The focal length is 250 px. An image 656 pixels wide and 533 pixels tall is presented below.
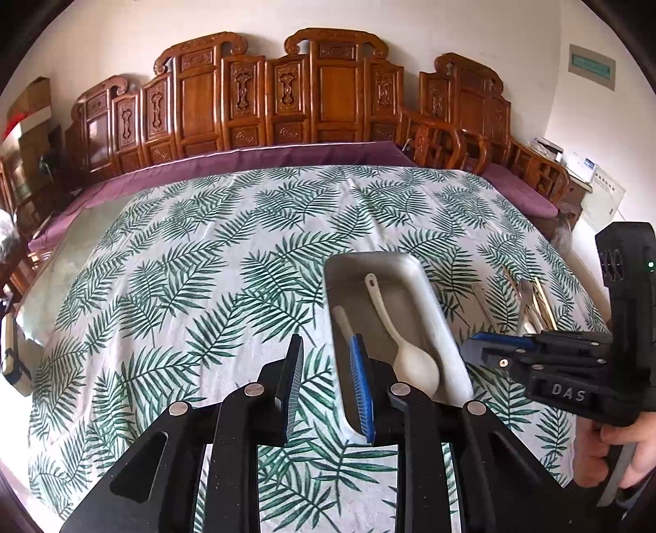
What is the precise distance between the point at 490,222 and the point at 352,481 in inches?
22.46

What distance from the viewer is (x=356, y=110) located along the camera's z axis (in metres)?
1.052

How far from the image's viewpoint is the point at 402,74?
94.7 centimetres

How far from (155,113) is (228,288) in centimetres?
128.9

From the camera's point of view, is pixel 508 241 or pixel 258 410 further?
pixel 508 241

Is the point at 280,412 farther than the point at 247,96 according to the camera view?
No

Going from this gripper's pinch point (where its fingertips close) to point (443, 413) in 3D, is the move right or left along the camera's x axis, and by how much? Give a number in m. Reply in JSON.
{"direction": "right", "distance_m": 0.038}

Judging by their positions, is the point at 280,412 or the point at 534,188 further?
the point at 534,188

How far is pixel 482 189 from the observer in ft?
2.029

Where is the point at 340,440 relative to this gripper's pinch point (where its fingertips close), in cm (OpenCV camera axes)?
(1.2, 11.8, 7.4)

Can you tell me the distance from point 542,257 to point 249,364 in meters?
0.614

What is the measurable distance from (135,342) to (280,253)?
0.252 m

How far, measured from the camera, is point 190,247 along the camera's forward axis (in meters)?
0.383

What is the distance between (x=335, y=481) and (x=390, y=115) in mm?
1404

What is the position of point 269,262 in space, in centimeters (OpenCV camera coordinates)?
(-8.5, -2.4, 36.0)

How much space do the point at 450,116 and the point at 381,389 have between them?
1543 millimetres

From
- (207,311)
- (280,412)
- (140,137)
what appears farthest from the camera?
(140,137)

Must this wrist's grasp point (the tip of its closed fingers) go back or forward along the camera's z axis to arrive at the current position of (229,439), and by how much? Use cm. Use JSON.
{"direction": "back", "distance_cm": 7.4}

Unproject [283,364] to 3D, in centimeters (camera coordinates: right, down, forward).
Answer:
(-1.8, 3.5, 10.0)

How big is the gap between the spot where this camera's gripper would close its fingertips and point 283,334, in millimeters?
164

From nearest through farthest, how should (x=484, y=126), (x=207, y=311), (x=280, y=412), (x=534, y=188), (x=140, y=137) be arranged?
(x=280, y=412) < (x=207, y=311) < (x=140, y=137) < (x=534, y=188) < (x=484, y=126)

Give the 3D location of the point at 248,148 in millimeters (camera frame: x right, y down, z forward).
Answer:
(-388, -643, 1078)

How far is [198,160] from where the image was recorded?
0.973m

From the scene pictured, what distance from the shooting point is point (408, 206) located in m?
0.498

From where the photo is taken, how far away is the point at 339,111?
41.30 inches

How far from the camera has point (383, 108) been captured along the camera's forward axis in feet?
3.472

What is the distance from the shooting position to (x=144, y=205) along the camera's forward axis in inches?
19.34
